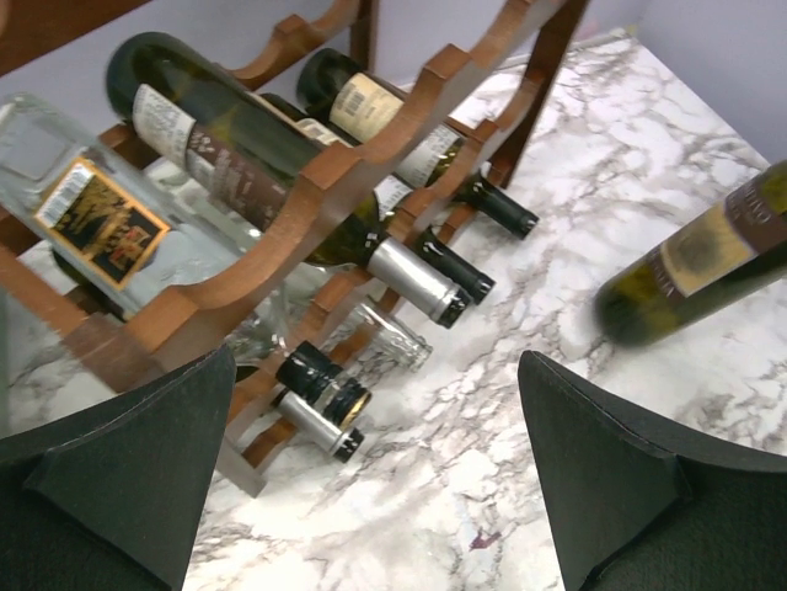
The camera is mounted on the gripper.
Taking rightward in the camera view as positive, is the sideways position of the wine bottle located at (x=340, y=95) minus that of the gripper negative or positive?
negative

To tap the wine bottle located at (x=340, y=95) on the edge farthest from the gripper, which edge should the gripper aim for, left or right as seen by the camera?
left

